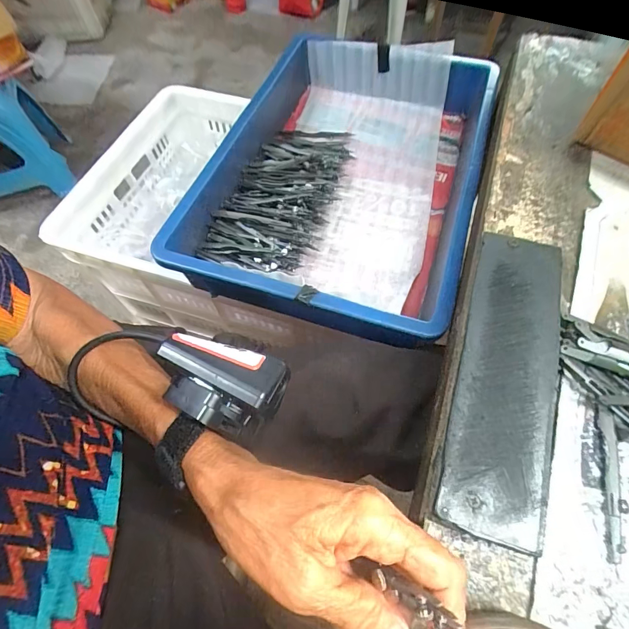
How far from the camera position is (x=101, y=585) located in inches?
9.14

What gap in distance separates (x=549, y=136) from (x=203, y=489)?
423 millimetres

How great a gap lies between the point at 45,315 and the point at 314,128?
16.50 inches

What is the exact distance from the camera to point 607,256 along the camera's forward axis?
29.5 centimetres

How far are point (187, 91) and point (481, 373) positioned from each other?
61.6 cm

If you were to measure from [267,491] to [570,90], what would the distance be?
488 mm

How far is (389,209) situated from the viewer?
47.0cm

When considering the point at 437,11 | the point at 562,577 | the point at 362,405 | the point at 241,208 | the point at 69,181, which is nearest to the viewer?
the point at 562,577

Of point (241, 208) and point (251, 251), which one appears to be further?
point (241, 208)

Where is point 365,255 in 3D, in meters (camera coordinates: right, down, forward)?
(0.060, -0.068, 0.434)

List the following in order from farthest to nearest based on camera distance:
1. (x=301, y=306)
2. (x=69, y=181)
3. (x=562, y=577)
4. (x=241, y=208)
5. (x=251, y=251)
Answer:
(x=69, y=181) → (x=241, y=208) → (x=251, y=251) → (x=301, y=306) → (x=562, y=577)

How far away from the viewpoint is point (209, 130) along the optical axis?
629mm

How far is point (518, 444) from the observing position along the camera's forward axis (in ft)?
0.729

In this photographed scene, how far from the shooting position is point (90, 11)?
56.42 inches

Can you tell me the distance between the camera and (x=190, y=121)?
2.028ft

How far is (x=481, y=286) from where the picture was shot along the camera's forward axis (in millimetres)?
270

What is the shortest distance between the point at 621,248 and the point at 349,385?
0.803 feet

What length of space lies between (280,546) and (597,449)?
0.205 metres

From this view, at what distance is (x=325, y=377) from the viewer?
31.7 centimetres

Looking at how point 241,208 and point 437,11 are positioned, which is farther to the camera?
point 437,11

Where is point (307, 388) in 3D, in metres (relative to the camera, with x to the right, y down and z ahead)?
(-0.006, 0.062, 0.314)

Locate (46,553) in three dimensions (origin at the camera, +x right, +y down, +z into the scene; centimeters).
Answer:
(-14.6, 13.0, 20.4)

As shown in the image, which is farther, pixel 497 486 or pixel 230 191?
pixel 230 191
